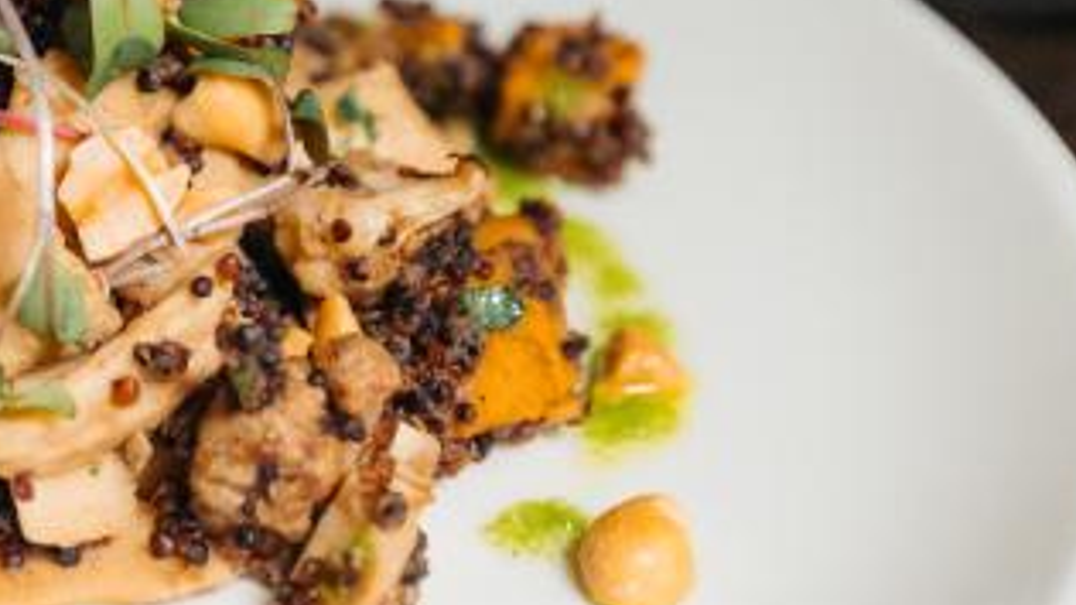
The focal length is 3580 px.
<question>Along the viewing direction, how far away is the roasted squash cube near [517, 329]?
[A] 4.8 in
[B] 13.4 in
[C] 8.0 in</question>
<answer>[B] 13.4 in</answer>
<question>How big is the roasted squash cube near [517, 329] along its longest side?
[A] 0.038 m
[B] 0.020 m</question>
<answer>[B] 0.020 m</answer>
